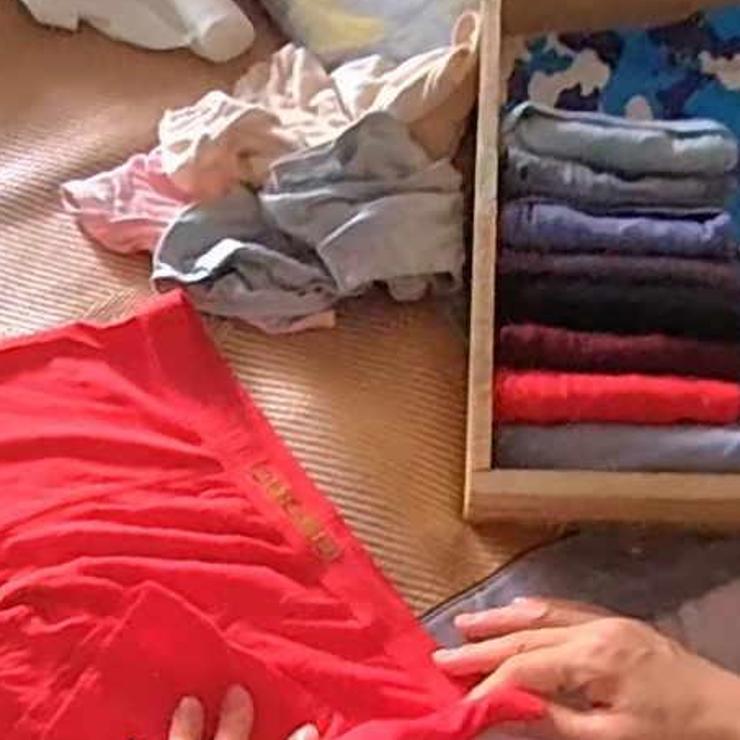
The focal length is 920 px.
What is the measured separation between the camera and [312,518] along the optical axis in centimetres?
54.8

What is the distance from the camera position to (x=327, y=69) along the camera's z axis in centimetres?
74.9

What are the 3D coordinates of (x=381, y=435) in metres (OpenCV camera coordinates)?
(0.006, 0.043, 0.598)

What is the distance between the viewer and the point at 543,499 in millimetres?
534

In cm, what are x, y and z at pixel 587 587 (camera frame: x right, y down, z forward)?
(12.9, 13.2, 56.2)

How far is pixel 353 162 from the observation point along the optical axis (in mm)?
632

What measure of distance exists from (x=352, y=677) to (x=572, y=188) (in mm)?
321

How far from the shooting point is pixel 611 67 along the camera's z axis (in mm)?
699

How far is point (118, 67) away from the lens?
0.768m

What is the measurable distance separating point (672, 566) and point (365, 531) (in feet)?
0.604

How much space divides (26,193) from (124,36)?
183 millimetres

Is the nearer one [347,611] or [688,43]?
[347,611]

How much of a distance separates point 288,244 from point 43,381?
196 millimetres

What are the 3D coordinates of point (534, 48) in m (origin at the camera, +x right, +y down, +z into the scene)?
(0.112, -0.222, 0.711)

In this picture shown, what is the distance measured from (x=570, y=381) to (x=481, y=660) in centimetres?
16.4

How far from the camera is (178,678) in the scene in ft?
1.592

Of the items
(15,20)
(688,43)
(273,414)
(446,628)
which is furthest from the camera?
(15,20)

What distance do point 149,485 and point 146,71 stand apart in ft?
1.267

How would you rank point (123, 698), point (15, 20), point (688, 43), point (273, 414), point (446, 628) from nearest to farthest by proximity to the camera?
point (123, 698), point (446, 628), point (273, 414), point (688, 43), point (15, 20)

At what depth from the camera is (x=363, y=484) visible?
1.878ft

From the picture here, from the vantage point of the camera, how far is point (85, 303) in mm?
638

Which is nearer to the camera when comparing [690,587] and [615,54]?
[690,587]

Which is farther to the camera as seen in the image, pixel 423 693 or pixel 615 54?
pixel 615 54
